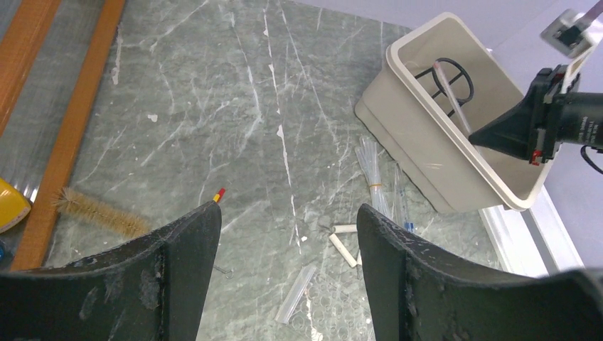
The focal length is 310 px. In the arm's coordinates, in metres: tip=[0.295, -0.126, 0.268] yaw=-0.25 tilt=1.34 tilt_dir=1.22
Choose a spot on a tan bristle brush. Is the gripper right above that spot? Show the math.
Tan bristle brush: pixel (76, 205)
Spot straight below the gripper: (213, 269)
Offset right in the image ≈ -0.151 m
Offset up in the image ≈ 0.053 m
Image right, in the arm's axes = (cos(yaw), sin(yaw)) = (cos(-0.25), sin(-0.25)) = (0.969, -0.247)
Image up, in the arm's axes = (-sin(yaw), cos(yaw)) = (0.247, 0.969)
Move = offset right * image right + offset up * image up = -0.151 * (0.969, -0.247) + 0.053 * (0.247, 0.969) = (-0.133, 0.089) m
New position = tip + move = (0.295, -0.126) + (-0.133, 0.089) = (0.162, -0.037) m
Distance to move = sqrt((-0.133)^2 + 0.089^2) = 0.160 m
Lined up (within 0.02 m)? 0.160 >= 0.02, so no
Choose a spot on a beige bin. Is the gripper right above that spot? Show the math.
Beige bin: pixel (468, 179)
Spot straight below the gripper: (213, 269)
Offset right in the image ≈ 0.320 m
Offset up in the image ≈ 0.127 m
Image right, in the arm's axes = (cos(yaw), sin(yaw)) = (cos(-0.25), sin(-0.25)) = (0.969, -0.247)
Image up, in the arm's axes = (-sin(yaw), cos(yaw)) = (0.247, 0.969)
Move = offset right * image right + offset up * image up = 0.320 * (0.969, -0.247) + 0.127 * (0.247, 0.969) = (0.341, 0.044) m
New position = tip + move = (0.295, -0.126) + (0.341, 0.044) = (0.636, -0.082) m
Distance to move = sqrt(0.341^2 + 0.044^2) = 0.344 m
Lined up (within 0.02 m)? 0.344 >= 0.02, so no
